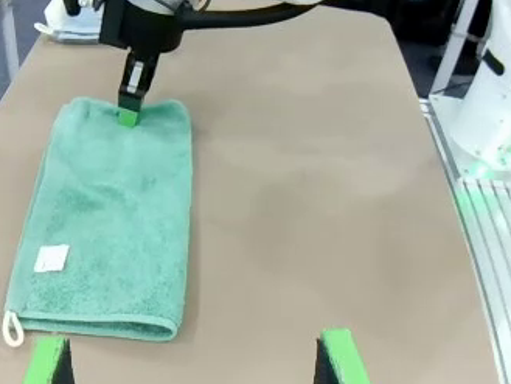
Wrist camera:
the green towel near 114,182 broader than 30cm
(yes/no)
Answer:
No.
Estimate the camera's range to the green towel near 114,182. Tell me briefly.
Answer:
Its depth is about 61.8cm.
